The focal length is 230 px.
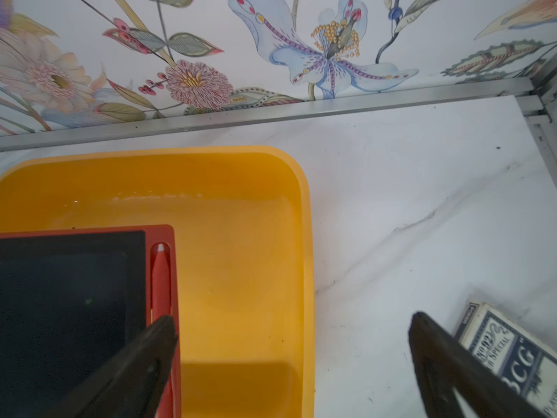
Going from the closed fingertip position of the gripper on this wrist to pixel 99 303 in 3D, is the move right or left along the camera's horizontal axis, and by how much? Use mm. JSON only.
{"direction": "left", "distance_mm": 92}

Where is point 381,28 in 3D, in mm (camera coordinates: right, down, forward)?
(115, -186, 247)

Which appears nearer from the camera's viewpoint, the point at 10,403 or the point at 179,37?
the point at 10,403

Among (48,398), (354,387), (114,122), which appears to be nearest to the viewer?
(48,398)

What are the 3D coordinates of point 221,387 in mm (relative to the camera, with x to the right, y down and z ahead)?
(-53, 155, 226)

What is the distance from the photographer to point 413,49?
26.9cm

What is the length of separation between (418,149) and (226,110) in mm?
278

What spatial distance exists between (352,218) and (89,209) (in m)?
0.328

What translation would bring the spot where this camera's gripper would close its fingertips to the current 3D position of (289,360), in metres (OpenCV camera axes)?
(0.006, 0.085, 0.127)

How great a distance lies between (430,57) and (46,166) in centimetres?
46.6

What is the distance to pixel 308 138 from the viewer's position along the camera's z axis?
30.3cm

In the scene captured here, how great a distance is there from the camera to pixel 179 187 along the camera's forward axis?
0.287 metres

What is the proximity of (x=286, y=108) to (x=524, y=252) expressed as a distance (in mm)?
317

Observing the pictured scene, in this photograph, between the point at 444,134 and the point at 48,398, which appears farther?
the point at 444,134

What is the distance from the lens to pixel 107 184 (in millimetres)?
291

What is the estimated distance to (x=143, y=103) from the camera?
0.350 meters

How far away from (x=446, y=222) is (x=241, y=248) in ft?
0.734

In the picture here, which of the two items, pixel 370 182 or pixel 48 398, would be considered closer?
pixel 48 398

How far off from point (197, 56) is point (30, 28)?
170 millimetres

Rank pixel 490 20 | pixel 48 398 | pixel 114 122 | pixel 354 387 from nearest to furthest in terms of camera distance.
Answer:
1. pixel 48 398
2. pixel 354 387
3. pixel 490 20
4. pixel 114 122

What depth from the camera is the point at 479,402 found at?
64 millimetres

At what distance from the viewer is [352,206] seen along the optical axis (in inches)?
10.41

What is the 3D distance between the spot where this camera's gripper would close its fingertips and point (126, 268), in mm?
88

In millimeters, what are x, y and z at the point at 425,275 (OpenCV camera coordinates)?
(149, 61, 231)

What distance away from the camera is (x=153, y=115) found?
1.219 ft

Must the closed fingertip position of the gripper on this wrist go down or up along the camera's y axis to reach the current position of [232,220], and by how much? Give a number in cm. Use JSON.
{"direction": "up", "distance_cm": 3.5}

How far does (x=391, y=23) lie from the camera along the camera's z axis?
24.2 cm
